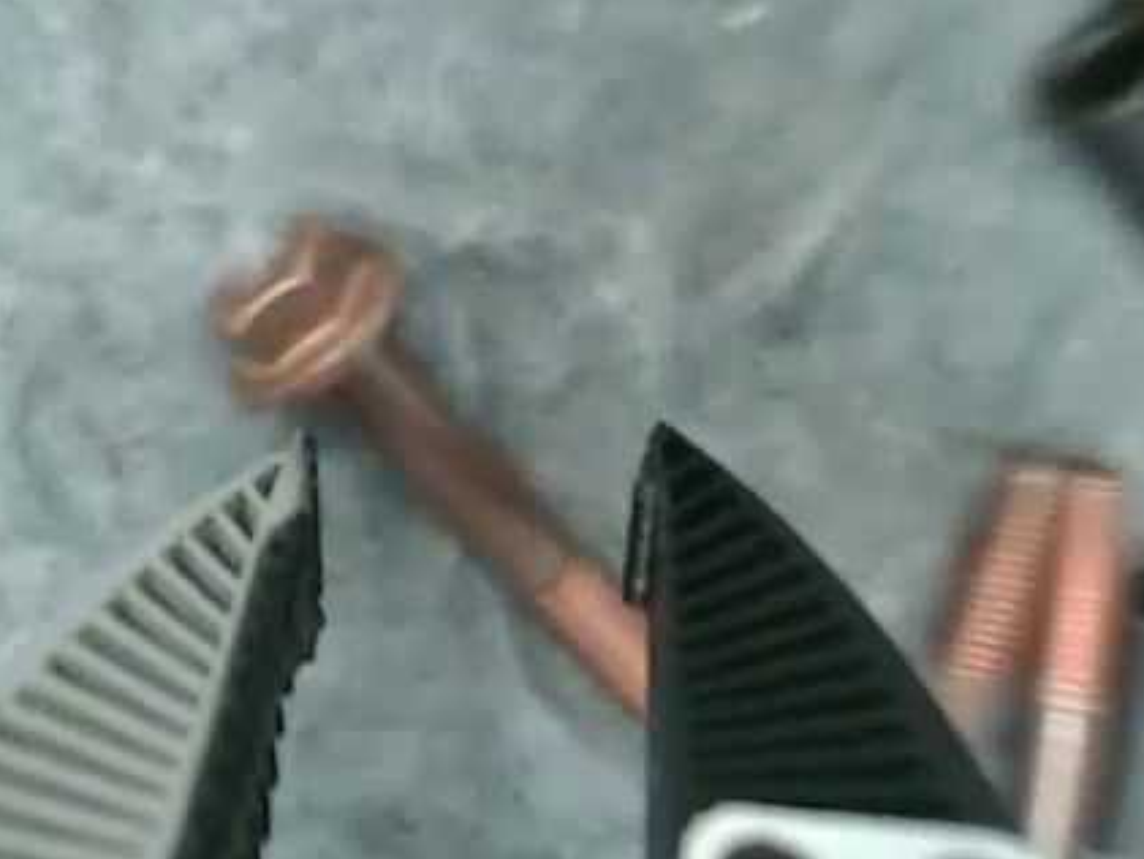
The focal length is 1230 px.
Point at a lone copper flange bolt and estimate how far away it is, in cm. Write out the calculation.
Location: (395, 400)
Edges: (266, 261), (617, 701)
Apparent span = sqrt((617 - 266)^2 + (701 - 261)^2) = 563 px
True span ≈ 6.2 cm
Distance = focal length * true span / apparent span = 1230 * 6.2 / 563 = 13.5 cm
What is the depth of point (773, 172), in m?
0.131
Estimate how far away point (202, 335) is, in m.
0.128
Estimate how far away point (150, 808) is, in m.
0.081
